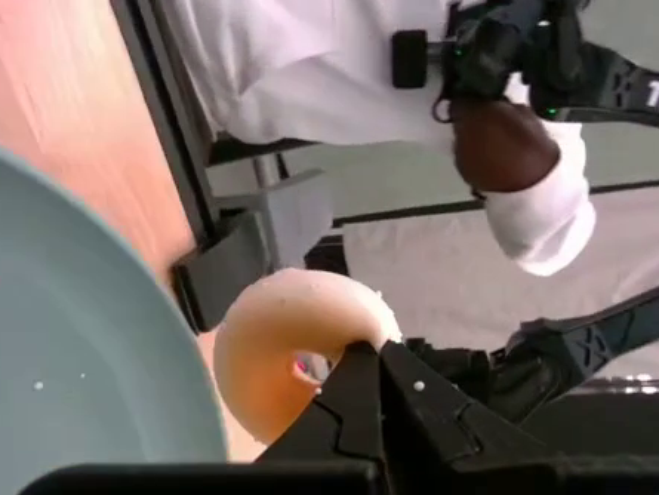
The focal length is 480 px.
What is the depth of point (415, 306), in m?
2.001
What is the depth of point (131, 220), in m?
0.141
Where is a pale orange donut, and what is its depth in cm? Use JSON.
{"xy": [290, 349], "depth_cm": 10.7}
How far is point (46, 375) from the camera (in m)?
0.111
